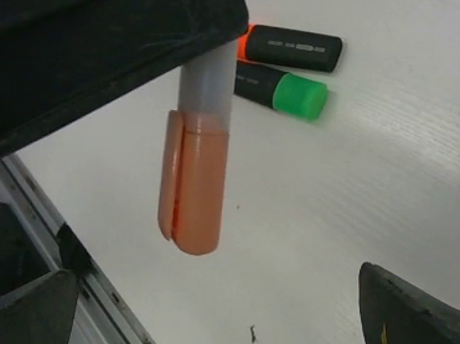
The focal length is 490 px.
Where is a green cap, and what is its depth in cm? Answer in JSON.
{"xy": [300, 98], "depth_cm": 32.1}
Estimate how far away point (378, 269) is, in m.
0.14
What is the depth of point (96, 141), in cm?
50.0
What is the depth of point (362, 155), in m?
0.30
